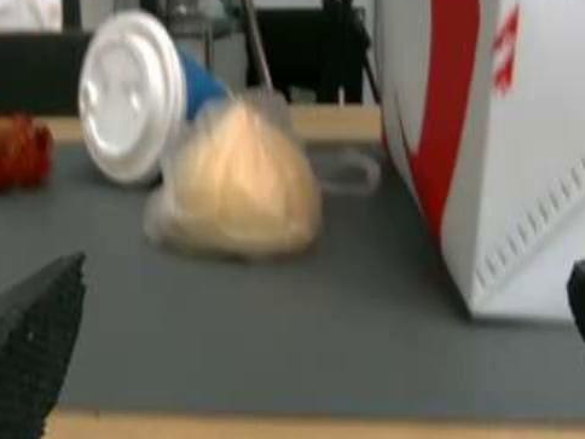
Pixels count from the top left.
The plastic bag at (238,195): how wide?
1. 78 millimetres
2. 36 millimetres
3. 17 millimetres
1
